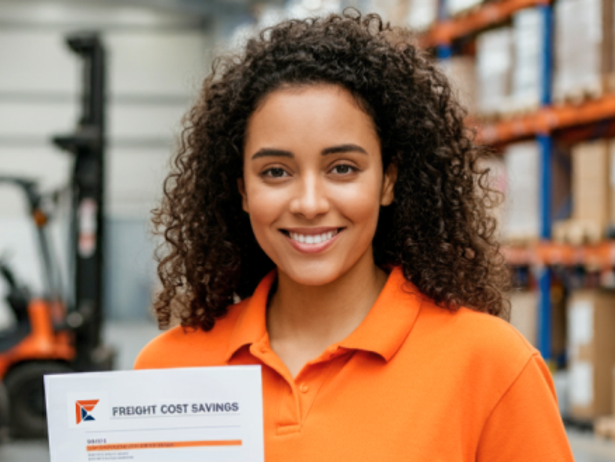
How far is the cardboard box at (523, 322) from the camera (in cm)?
747.7
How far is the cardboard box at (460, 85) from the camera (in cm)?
820.3
